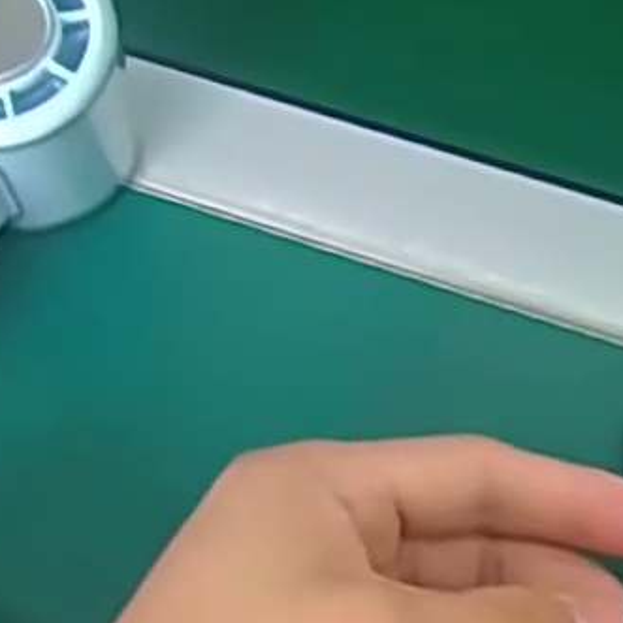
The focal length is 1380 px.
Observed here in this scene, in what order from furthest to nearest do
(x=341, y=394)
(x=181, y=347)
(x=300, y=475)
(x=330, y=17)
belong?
1. (x=330, y=17)
2. (x=341, y=394)
3. (x=181, y=347)
4. (x=300, y=475)

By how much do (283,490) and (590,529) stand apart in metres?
0.065

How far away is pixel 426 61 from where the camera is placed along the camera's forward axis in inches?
38.40

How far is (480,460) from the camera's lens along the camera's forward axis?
28.9cm

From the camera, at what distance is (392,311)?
487 mm

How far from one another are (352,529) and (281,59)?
663 mm

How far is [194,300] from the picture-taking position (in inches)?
17.49

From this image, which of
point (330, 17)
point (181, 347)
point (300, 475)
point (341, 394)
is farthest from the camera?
point (330, 17)

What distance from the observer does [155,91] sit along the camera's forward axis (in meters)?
0.389

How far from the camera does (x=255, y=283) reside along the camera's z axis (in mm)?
458

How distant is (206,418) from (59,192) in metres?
0.126

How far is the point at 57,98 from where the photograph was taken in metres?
0.331

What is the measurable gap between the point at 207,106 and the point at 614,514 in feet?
0.600

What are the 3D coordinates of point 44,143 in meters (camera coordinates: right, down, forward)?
(-0.066, -0.042, 0.343)

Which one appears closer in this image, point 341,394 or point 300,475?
point 300,475

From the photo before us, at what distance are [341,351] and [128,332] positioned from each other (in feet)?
0.294

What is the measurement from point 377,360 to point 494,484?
210mm

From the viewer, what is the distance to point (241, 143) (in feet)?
1.379

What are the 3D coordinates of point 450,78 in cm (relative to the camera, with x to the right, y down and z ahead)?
(9.9, -16.6, 98.8)

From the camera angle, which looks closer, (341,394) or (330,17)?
(341,394)

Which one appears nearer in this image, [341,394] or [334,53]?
[341,394]

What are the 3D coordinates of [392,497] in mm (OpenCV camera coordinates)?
(16, 38, 280)

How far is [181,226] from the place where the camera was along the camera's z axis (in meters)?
0.430
